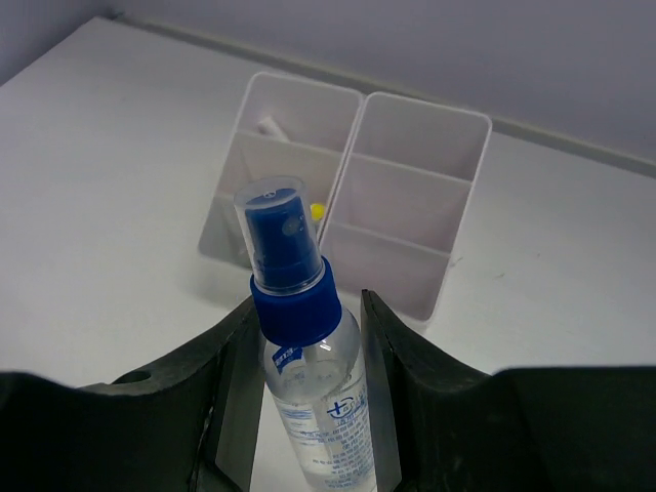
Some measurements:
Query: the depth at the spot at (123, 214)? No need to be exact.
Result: About 43 cm from the camera.
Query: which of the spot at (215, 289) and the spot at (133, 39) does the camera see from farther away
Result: My answer is the spot at (133, 39).
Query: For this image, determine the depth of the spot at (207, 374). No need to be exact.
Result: About 8 cm from the camera.
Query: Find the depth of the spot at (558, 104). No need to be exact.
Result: The camera is 45 cm from the spot at (558, 104).
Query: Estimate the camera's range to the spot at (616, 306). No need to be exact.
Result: About 35 cm from the camera.
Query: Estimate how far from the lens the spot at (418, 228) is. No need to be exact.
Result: Around 34 cm.
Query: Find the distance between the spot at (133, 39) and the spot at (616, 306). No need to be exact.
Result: ~70 cm
